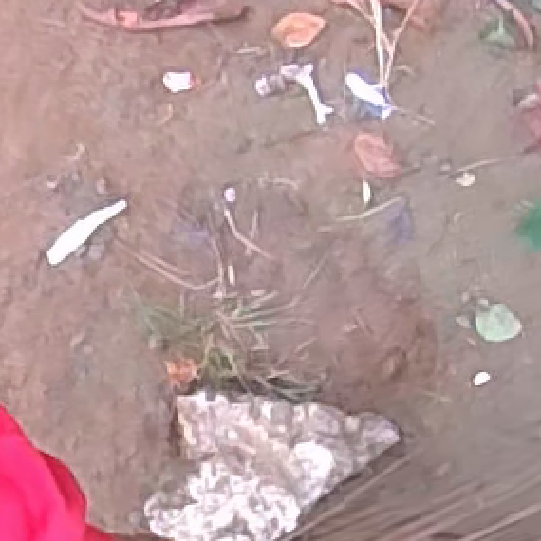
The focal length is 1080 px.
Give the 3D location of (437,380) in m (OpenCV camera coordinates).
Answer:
(0.151, 0.100, 0.967)

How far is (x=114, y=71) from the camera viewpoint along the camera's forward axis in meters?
1.077

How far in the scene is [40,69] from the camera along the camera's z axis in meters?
1.084

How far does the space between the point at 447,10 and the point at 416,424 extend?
0.410 m

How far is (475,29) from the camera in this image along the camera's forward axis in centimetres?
105.4

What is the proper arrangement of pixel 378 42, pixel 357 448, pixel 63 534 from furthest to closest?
pixel 378 42 > pixel 357 448 > pixel 63 534

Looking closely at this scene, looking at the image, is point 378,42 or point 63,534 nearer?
point 63,534

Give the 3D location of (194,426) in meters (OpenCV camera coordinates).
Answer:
(-0.064, 0.133, 0.924)

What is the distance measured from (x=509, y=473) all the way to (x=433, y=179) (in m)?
0.284

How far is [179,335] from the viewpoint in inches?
39.20

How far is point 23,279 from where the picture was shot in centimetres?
102.9

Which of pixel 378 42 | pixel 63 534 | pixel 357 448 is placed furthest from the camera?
pixel 378 42

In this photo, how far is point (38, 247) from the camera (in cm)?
103.2

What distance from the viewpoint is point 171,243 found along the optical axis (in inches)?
40.43

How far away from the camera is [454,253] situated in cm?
100.0

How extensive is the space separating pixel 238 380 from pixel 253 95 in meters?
0.287

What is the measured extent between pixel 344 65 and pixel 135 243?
0.267m

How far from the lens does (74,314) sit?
39.95 inches

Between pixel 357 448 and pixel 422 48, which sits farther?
pixel 422 48

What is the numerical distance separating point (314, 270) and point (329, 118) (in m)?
0.154

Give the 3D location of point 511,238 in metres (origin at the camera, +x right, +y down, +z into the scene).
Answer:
(0.226, -0.030, 1.000)

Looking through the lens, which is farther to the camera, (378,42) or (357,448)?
(378,42)

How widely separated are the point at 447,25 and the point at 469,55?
3.9cm
